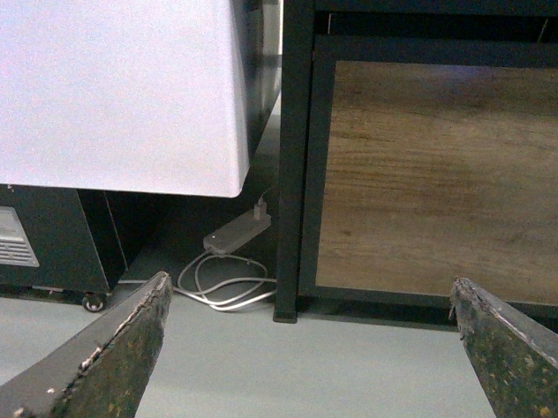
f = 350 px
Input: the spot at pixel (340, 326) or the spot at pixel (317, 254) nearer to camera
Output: spot at pixel (317, 254)
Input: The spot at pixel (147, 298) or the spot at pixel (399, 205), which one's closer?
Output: spot at pixel (147, 298)
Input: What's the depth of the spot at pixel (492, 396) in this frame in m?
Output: 0.083
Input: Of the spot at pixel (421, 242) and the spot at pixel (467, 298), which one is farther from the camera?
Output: spot at pixel (421, 242)
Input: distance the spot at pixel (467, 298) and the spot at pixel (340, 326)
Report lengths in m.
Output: 0.715
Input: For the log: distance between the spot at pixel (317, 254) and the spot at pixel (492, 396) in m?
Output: 0.548
